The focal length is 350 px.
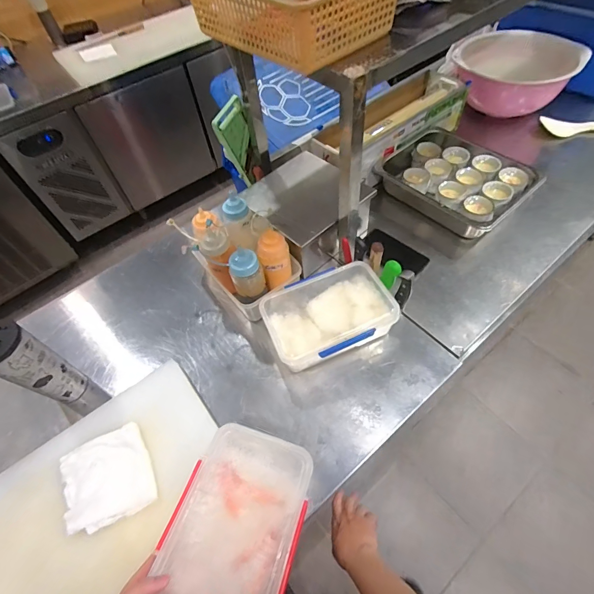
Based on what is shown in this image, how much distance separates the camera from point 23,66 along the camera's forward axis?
1.84m

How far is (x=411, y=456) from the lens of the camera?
1354 mm

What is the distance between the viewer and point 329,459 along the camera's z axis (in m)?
0.63

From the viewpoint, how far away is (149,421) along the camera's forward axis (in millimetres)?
689

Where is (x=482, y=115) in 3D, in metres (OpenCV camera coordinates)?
(0.630, -0.616, 1.195)

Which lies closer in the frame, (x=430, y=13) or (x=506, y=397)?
(x=430, y=13)

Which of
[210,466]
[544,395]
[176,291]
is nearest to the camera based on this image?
[210,466]

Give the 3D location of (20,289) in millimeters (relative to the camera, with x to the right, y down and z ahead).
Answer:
(-1571, -42, 1999)

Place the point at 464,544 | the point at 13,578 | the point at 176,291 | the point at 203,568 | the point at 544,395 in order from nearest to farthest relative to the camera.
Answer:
1. the point at 203,568
2. the point at 13,578
3. the point at 176,291
4. the point at 464,544
5. the point at 544,395

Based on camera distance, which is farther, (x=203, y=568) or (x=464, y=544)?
(x=464, y=544)

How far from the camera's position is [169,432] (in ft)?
2.24

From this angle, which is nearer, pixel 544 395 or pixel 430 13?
pixel 430 13

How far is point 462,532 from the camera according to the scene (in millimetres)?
1237

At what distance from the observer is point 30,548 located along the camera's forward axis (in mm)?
609

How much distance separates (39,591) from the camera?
58.7 centimetres

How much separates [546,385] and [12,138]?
8.679ft

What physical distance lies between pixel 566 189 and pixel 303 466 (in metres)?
1.23

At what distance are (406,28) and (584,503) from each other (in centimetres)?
163.8

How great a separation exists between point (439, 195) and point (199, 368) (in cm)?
72.1

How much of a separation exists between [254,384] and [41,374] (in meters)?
0.39

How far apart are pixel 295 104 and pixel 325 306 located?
2.624ft

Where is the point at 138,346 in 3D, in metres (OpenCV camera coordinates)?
(-0.365, 0.113, 0.811)

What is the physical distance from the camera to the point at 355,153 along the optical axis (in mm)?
622
